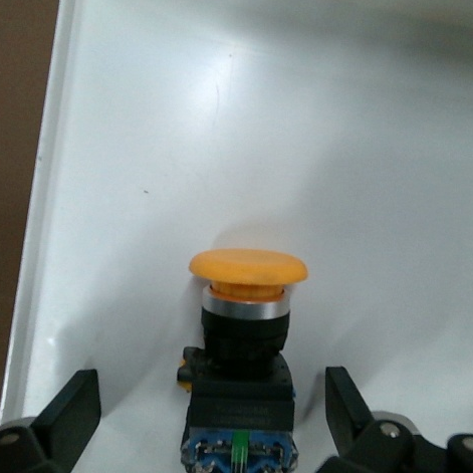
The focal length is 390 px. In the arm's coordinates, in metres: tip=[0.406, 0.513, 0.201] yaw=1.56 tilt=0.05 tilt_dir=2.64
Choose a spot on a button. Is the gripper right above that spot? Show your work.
Button: at (244, 337)
Spot straight below the gripper: (212, 374)
Gap right in the image ≈ 0.013 m
Gap up in the image ≈ 0.025 m
Image right, in the arm's axes = (cos(yaw), sin(yaw)) = (cos(1.56), sin(1.56)) = (0.011, 1.000)
Image up, in the arm's axes = (-sin(yaw), cos(yaw)) = (-1.000, 0.011)
Move = gap right × image right + gap up × image up = 0.013 × (0.011, 1.000) + 0.025 × (-1.000, 0.011) = (-0.025, 0.013) m
Goal = tip + move = (0.406, 0.513) + (-0.025, 0.013) = (0.381, 0.526) m
Length of the move = √((-0.025)² + 0.013²) = 0.028 m
Lined up (within 0.02 m)? 0.028 ≥ 0.02, so no
